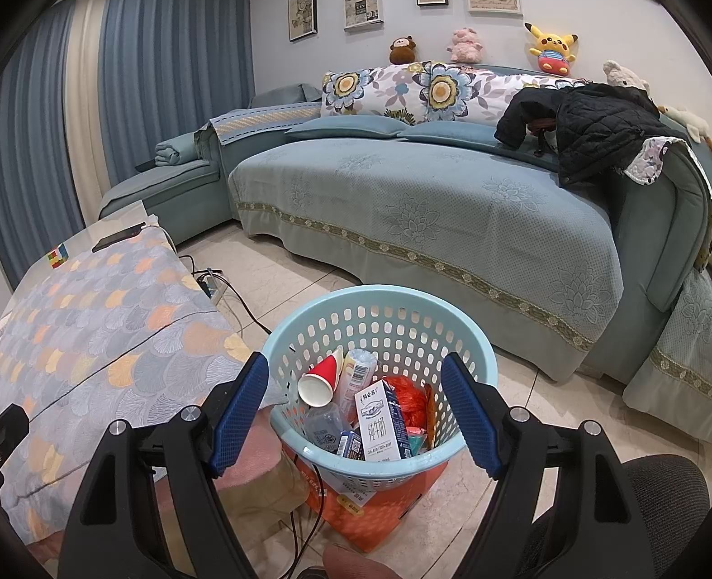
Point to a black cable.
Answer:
(247, 308)

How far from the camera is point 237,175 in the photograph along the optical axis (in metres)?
1.16

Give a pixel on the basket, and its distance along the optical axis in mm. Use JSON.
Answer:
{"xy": [379, 295], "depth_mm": 408}

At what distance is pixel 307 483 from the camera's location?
375mm

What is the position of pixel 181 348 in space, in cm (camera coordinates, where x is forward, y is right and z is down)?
(22.8, -17.0, 5.8)

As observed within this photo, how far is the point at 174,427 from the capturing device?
0.203 ft

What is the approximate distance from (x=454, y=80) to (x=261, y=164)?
904mm

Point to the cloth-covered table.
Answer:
[86, 338]

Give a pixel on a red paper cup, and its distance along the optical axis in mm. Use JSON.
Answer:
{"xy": [321, 379], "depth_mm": 363}

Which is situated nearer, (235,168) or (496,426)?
(496,426)

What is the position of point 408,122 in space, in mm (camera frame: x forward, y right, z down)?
(1112, 244, -772)

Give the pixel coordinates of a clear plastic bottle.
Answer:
[326, 424]

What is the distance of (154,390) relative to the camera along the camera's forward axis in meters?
0.19

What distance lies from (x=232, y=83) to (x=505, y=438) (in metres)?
2.96

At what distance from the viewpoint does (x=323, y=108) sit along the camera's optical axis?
4.453 ft

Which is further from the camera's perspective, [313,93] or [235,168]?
[313,93]

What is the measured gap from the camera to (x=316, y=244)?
1.00 metres

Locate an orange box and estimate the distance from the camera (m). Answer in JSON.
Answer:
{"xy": [379, 515], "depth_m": 0.347}

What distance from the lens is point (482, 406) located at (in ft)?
0.26

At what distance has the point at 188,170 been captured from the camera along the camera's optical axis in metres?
1.18

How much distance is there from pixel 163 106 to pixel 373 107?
1.87 meters

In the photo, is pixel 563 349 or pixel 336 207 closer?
pixel 563 349

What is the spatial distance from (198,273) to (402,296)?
106.3 centimetres
